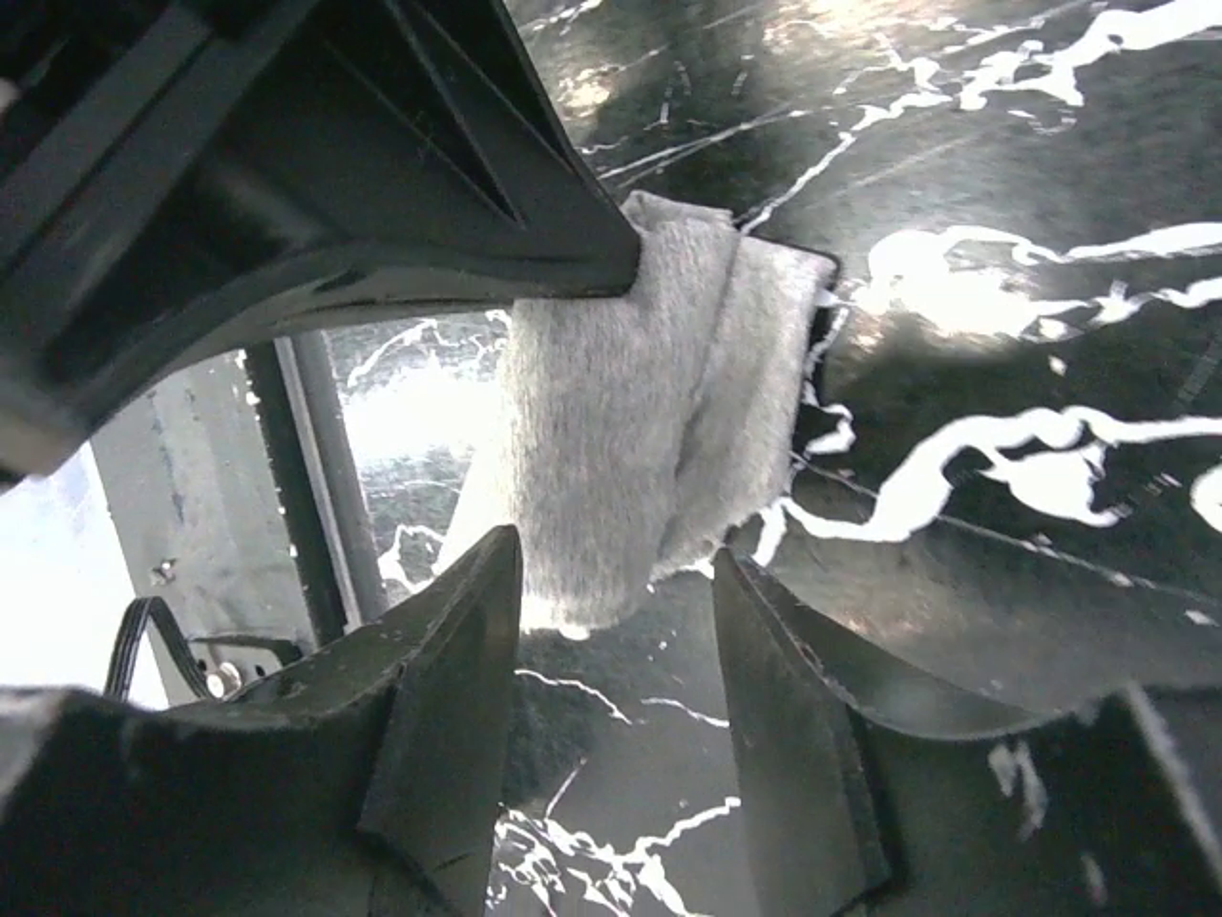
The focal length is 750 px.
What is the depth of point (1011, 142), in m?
0.14
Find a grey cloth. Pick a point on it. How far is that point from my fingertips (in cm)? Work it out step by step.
Where the fingertips would meet: pixel (609, 564), depth ~ 14.9 cm
Grey cloth: pixel (642, 428), depth ~ 16.0 cm
Ahead = object depth - fingertip depth = 16.0 - 14.9 = 1.1 cm
Right of the fingertips ~ 0.7 cm
Down from the fingertips ~ -2.7 cm
Total distance = sqrt(ahead**2 + right**2 + down**2) = sqrt(1.1**2 + 0.7**2 + (-2.7)**2) = 3.0 cm
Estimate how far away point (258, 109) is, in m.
0.10
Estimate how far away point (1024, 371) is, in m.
0.14
